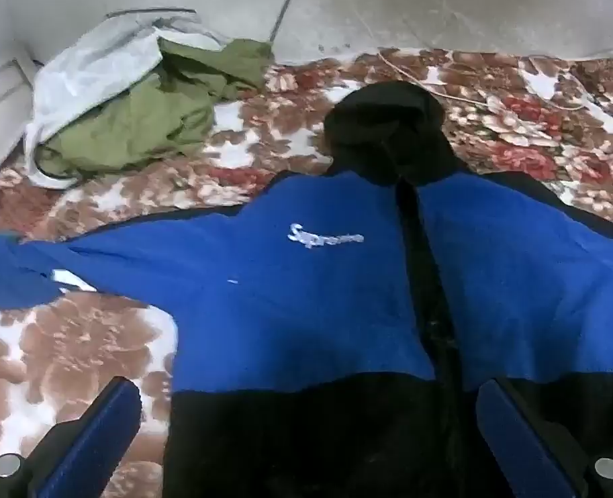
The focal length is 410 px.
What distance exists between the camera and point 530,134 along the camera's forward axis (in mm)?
743

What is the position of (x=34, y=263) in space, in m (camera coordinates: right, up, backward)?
(-0.398, -0.017, -0.510)

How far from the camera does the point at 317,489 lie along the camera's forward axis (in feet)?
0.88

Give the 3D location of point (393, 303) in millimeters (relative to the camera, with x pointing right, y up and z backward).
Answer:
(95, -59, -446)

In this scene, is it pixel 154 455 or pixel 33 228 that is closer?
pixel 154 455

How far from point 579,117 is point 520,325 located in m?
0.68

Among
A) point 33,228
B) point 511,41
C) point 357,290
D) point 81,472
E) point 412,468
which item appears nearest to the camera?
point 81,472

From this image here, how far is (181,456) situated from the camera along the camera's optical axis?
310mm

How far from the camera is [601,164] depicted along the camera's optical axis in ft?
2.16

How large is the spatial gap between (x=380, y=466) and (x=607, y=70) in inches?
43.17

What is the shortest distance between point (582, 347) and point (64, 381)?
560 millimetres

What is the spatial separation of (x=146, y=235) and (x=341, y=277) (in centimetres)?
26.6

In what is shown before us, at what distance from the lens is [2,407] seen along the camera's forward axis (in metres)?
0.37

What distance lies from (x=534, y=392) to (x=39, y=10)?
1.43m

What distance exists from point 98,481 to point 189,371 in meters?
0.32

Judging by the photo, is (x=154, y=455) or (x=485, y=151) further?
(x=485, y=151)

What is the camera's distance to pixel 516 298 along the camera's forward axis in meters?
0.39

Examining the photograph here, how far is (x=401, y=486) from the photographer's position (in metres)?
0.27

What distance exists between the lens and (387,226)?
21.52 inches

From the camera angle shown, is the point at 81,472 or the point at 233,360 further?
the point at 233,360

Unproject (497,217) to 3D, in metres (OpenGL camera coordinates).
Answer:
(0.251, 0.044, -0.504)

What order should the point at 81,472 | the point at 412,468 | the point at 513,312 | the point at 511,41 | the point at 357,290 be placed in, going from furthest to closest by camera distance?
the point at 511,41, the point at 357,290, the point at 513,312, the point at 412,468, the point at 81,472

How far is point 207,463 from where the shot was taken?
30.3 centimetres
